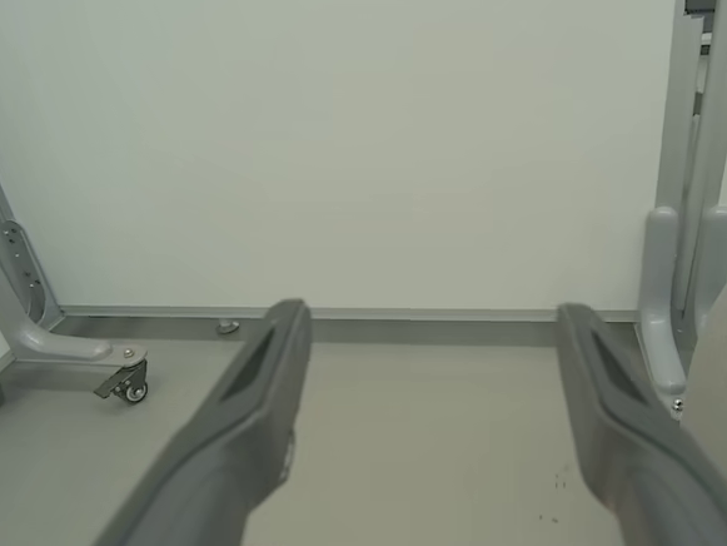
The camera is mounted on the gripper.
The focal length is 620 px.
Distance of the spot at pixel (364,87) from the lens? Answer: 76.0 cm.
How far does the camera sit from the spot at pixel (103,421)? Answer: 90.6 cm.
What's the depth of the spot at pixel (667,479) in this frame? Answer: 7.2 cm.
I want the depth gap: how far behind the spot at pixel (618,412) is the spot at pixel (701,211)? Answer: 65.2 cm.
what is distance of the spot at pixel (70,482) to the camera Answer: 80.9 cm.
Distance of the spot at pixel (389,486) from the lens? Answer: 72.4 cm.
